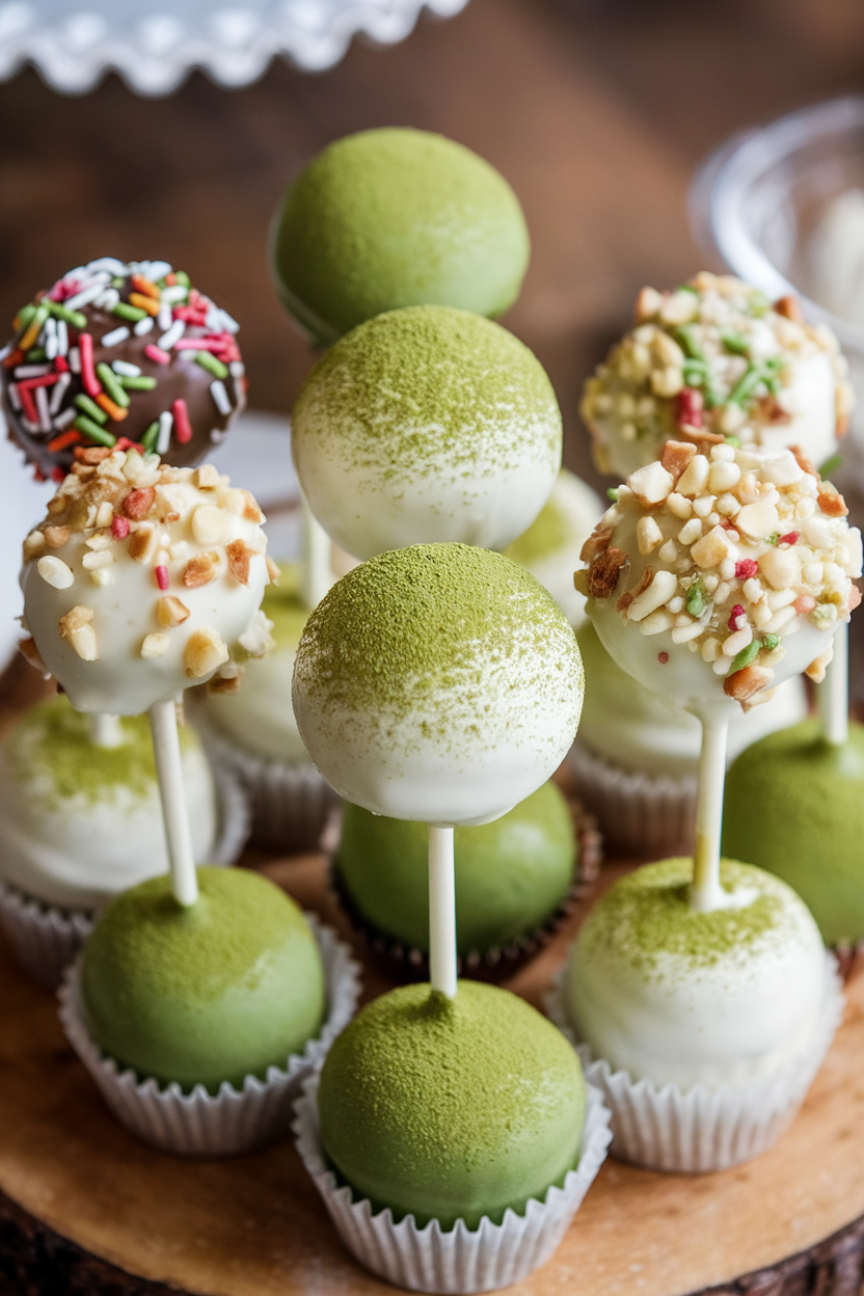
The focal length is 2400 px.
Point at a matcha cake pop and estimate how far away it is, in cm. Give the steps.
Location: (427, 433)
Opposite edges: (294, 454), (559, 414)
Apparent size = √((559 - 294)² + (454 - 414)²) = 268 px
Real size ≈ 3.9 cm
Depth = focal length · real size / apparent size = 2400 · 3.9 / 268 = 34.9 cm
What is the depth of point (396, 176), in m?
0.391
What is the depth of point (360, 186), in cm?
38.9
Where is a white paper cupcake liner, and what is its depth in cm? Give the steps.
Location: (230, 1103)
Opposite edges: (110, 1108), (349, 1020)
Apparent size = √((349 - 110)² + (1108 - 1020)²) = 255 px
Real size ≈ 4.2 cm
Depth = focal length · real size / apparent size = 2400 · 4.2 / 255 = 39.5 cm
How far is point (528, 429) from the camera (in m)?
0.353
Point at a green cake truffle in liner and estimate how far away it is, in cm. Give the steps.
Location: (208, 1011)
Opposite edges: (106, 1099), (314, 918)
Apparent size = √((314 - 106)² + (1099 - 918)²) = 276 px
Real size ≈ 4.4 cm
Depth = focal length · real size / apparent size = 2400 · 4.4 / 276 = 38.3 cm
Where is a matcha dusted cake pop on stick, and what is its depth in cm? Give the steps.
Location: (145, 599)
Opposite edges: (134, 451), (181, 902)
Apparent size = √((181 - 134)² + (902 - 451)²) = 453 px
Real size ≈ 6.4 cm
Depth = focal length · real size / apparent size = 2400 · 6.4 / 453 = 33.9 cm
